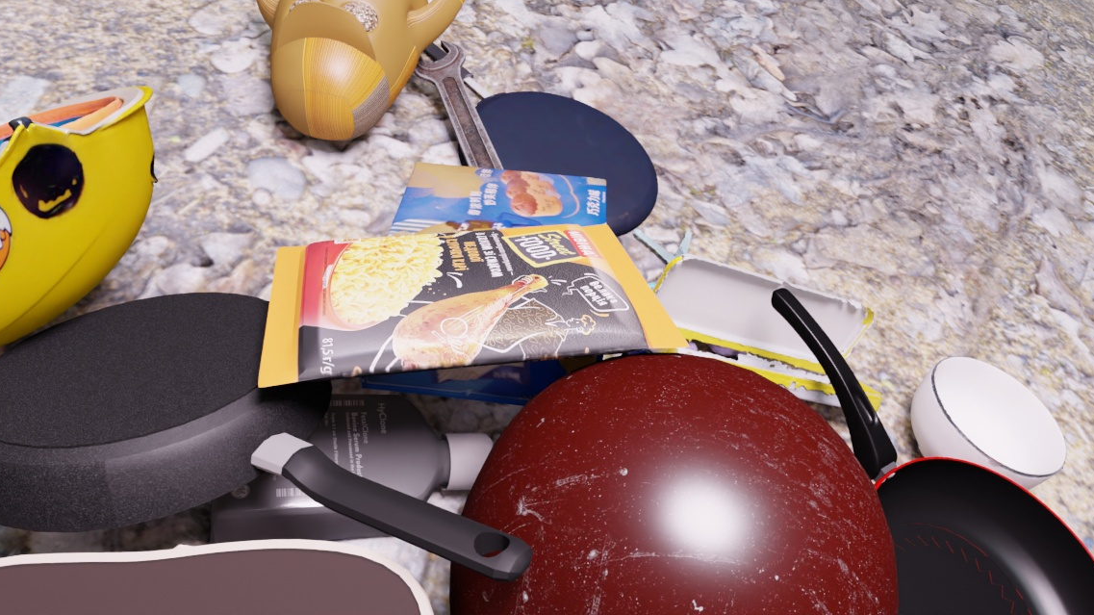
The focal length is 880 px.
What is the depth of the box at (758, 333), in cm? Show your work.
Edge pixels: (657, 279), (849, 354)
Actual size ≈ 15.7 cm
Apparent size = √((849 - 657)² + (354 - 279)²) = 206 px
Distance = focal length · actual size / apparent size = 880 · 15.7 / 206 = 67.1 cm
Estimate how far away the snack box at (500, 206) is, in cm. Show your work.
Edge pixels: (509, 171), (465, 399)
Actual size ≈ 16.7 cm
Apparent size = √((509 - 465)² + (399 - 171)²) = 232 px
Distance = focal length · actual size / apparent size = 880 · 16.7 / 232 = 63.3 cm
